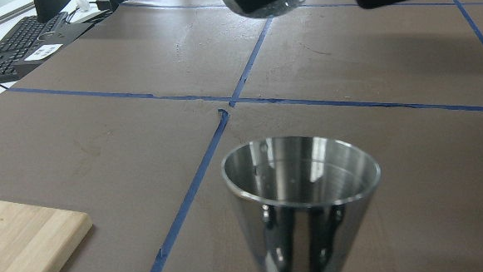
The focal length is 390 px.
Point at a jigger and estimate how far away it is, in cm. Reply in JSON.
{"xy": [302, 220], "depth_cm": 18.7}
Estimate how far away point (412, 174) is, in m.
0.418
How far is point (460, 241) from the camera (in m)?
0.344
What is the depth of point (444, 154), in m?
0.440
